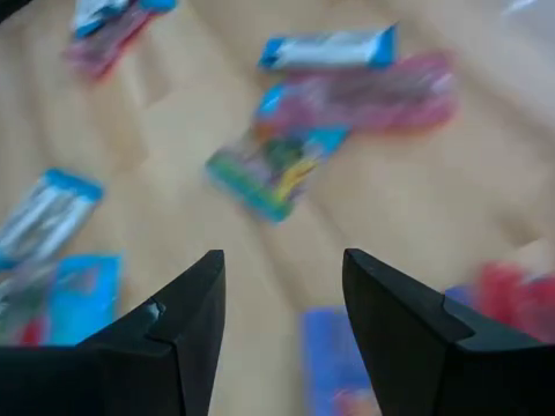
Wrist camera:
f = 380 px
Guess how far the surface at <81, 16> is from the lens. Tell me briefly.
Roughly 0.386 meters.
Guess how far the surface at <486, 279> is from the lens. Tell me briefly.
Roughly 0.196 meters.
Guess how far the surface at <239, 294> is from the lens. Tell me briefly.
Roughly 0.231 meters.
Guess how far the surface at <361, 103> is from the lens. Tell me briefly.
Roughly 0.251 meters.
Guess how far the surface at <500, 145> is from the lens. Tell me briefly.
Roughly 0.221 meters.
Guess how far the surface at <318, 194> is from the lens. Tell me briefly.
Roughly 0.241 meters.
